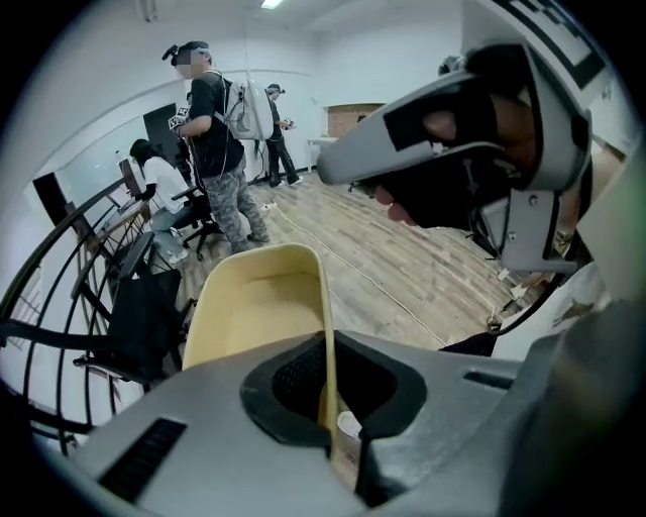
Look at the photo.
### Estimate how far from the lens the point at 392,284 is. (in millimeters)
1128 mm

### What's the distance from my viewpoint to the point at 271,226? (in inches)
65.8 in

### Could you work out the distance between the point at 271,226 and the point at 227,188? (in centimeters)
84.6 cm

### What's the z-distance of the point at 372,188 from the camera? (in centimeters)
249.3 cm

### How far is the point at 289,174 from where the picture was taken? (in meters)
2.571 m

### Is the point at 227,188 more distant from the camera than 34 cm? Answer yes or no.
Yes

